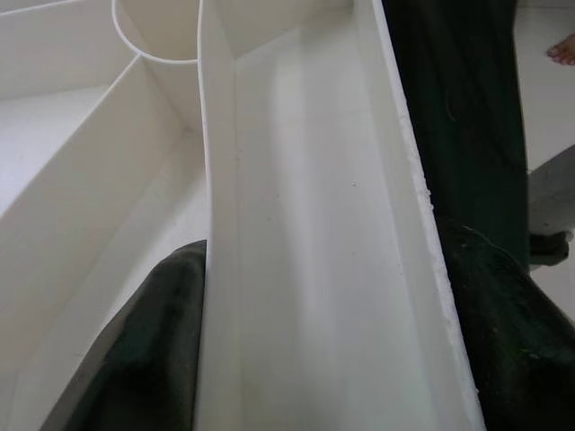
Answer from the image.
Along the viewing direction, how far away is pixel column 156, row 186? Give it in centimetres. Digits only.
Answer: 14.1
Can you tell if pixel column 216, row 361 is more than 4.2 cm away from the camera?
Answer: Yep.
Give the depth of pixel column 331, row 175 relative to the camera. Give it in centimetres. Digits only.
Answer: 12.2
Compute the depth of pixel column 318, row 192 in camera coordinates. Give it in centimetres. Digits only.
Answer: 12.0
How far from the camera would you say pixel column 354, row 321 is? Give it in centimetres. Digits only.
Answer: 9.8
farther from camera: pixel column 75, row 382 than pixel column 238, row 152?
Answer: Nope.
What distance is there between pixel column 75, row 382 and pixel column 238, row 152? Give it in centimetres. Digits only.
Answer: 9.1
